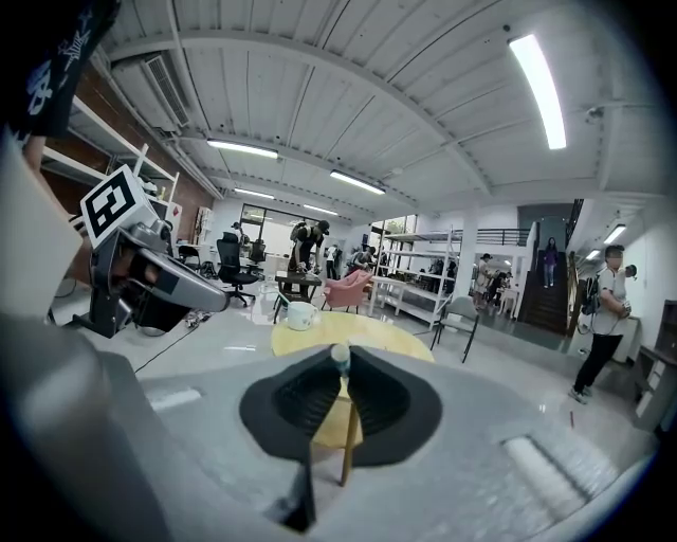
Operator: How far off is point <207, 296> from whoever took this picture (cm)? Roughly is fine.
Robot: 13 cm
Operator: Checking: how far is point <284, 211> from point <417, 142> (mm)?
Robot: 4424 mm
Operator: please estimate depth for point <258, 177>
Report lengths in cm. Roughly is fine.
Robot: 391 cm
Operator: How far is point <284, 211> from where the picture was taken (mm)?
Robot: 5083 mm
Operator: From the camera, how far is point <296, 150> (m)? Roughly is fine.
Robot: 2.58 m
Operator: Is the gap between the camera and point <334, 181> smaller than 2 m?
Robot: no
